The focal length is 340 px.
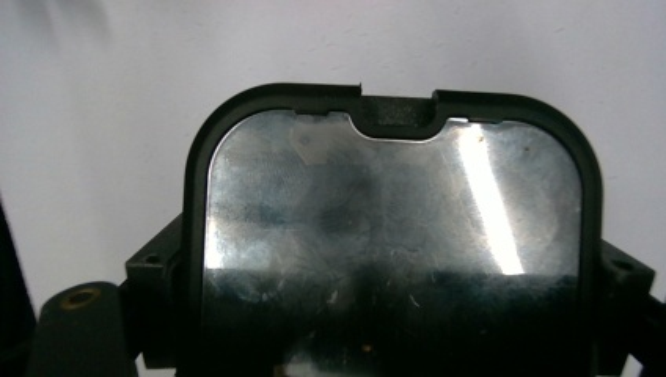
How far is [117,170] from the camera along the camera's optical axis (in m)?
0.171

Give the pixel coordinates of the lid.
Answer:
[393, 236]

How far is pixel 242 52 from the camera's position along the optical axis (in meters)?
0.172

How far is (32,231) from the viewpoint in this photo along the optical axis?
171 mm

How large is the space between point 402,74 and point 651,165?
0.421 feet

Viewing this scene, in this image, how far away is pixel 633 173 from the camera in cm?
16.5

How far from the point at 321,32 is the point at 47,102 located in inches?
5.69

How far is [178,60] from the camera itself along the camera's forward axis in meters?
0.172

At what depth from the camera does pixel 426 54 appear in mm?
170

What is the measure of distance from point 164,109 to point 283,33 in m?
0.071

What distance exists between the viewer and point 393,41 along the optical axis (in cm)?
17.0

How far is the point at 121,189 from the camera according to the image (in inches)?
6.71

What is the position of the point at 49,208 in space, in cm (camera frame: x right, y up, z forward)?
(-14.3, -0.9, 17.1)

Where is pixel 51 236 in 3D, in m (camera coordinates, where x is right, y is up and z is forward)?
(-0.141, -0.024, 0.170)

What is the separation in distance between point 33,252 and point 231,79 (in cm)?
13.2
